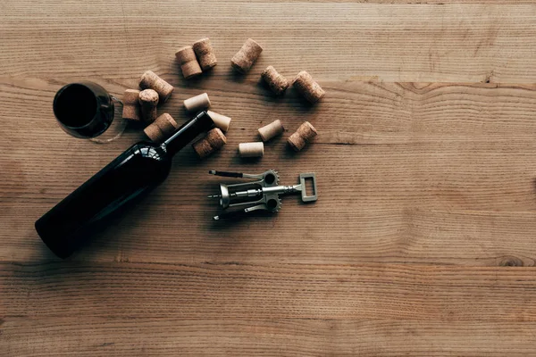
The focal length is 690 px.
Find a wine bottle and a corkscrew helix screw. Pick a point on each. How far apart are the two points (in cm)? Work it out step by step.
Wine bottle: at (113, 188), depth: about 96.3 cm
Corkscrew helix screw: at (258, 192), depth: about 100.4 cm
Gap in the image plane: about 20.3 cm
Depth gap = 100.4 - 96.3 = 4.1 cm
Total distance = sqrt(gap in the image plane^2 + depth gap^2) = sqrt(20.3^2 + 4.1^2) = 20.7 cm
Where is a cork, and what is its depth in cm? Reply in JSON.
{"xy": [246, 56], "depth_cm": 101.3}
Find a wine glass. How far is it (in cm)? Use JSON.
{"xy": [88, 112], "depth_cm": 92.4}
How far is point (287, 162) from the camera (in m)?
1.034
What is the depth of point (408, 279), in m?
1.041
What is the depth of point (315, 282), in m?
1.034
